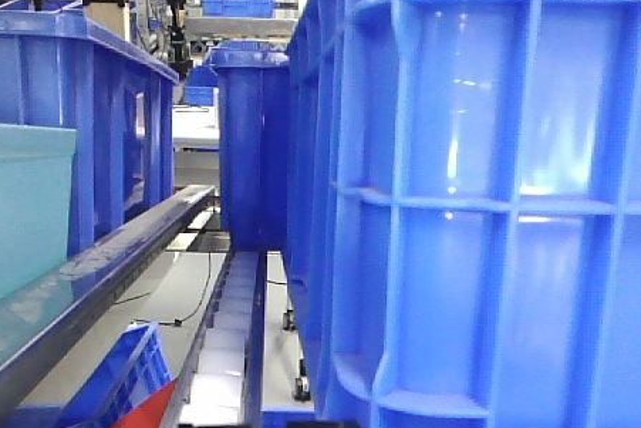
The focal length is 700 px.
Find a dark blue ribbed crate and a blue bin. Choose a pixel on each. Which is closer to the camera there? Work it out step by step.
Dark blue ribbed crate: at (502, 248), depth ≈ 19.5 cm
Blue bin: at (253, 77), depth ≈ 59.6 cm
Compare the depths: 19.5 < 59.6
Closer: dark blue ribbed crate
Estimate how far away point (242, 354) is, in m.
0.419
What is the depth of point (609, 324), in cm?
19.7
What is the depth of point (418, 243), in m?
0.199
